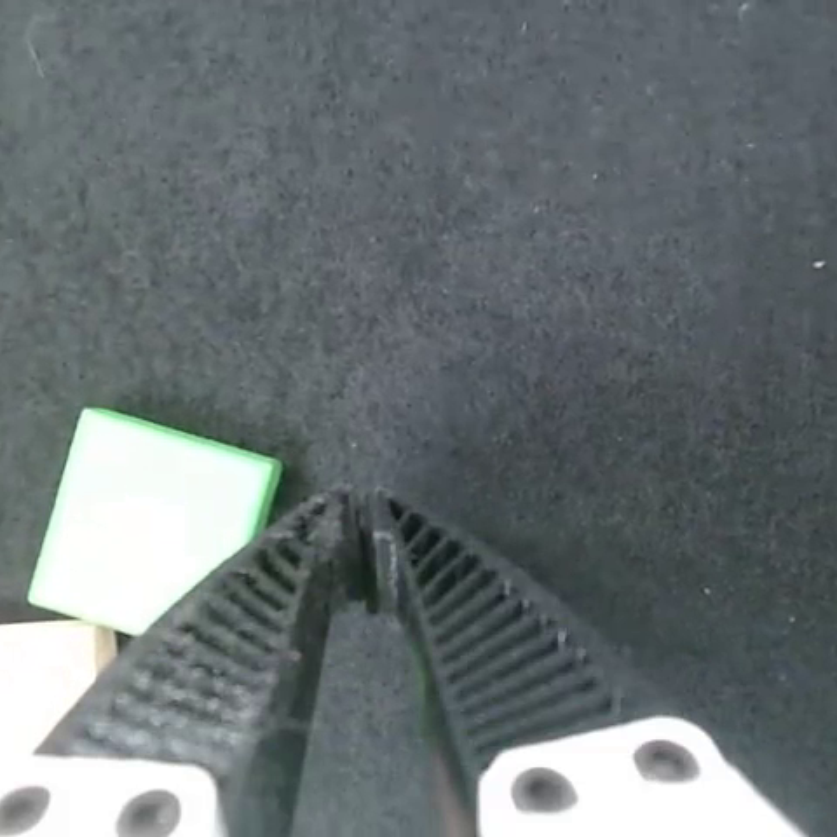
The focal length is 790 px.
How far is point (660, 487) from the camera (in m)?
0.139
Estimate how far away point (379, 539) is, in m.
0.116
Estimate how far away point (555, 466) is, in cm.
14.0
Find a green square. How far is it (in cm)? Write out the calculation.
Pixel: (156, 513)
Edge pixels: (124, 631), (183, 432)
Span in pixels = √((183 - 124)² + (631 - 432)²) = 208 px
True span ≈ 3.5 cm
Depth = focal length × true span / span in pixels = 790 × 3.5 / 208 = 13.3 cm
